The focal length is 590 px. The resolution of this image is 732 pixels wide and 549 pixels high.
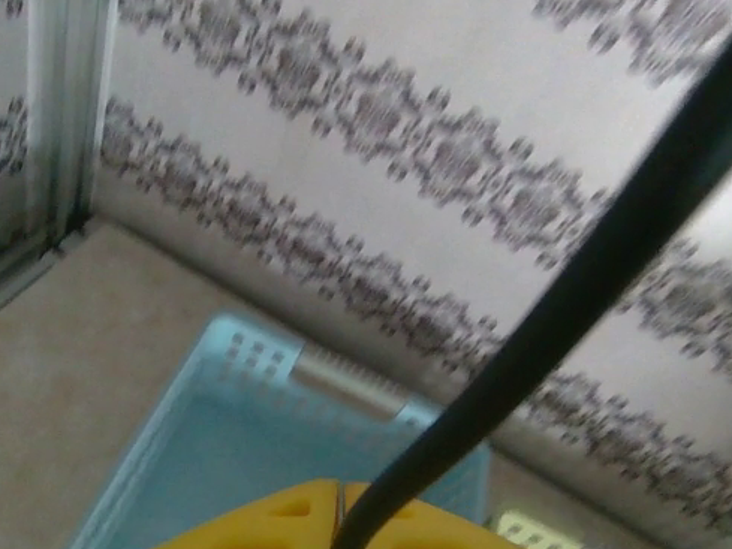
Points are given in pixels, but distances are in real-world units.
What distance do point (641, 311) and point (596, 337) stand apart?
3.8 centimetres

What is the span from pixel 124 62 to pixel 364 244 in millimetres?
219

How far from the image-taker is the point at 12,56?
380mm

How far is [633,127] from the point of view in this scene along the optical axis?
1.123ft

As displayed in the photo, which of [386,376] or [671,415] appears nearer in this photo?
[671,415]

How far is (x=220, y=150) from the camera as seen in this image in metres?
0.44

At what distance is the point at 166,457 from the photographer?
1.264 ft

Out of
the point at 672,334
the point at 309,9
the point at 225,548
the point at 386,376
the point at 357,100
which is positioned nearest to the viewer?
the point at 225,548

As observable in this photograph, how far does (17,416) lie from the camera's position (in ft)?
1.20

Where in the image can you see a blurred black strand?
[541, 308]

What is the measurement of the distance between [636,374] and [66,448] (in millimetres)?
402

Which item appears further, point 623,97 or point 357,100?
point 357,100

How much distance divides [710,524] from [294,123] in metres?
0.47

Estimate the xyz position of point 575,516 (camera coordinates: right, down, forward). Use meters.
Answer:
(0.179, 0.207, 0.501)

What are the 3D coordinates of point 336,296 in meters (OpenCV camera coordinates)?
(-0.025, 0.019, 0.492)

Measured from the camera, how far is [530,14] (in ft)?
1.07

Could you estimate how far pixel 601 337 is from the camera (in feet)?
1.42

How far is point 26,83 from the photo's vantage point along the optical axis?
40.6cm
